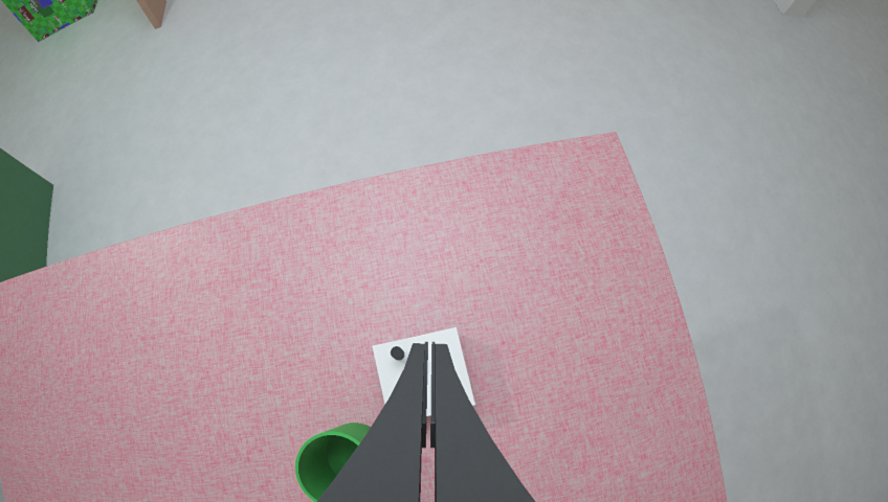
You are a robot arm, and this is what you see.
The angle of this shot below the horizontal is 73 deg.
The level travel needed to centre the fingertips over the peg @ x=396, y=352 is 0.042 metres.
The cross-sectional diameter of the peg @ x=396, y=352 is 0.013 metres.
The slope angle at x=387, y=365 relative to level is 0 deg.
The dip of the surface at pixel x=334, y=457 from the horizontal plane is 1 deg.
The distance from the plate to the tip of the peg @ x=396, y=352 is 0.024 metres.
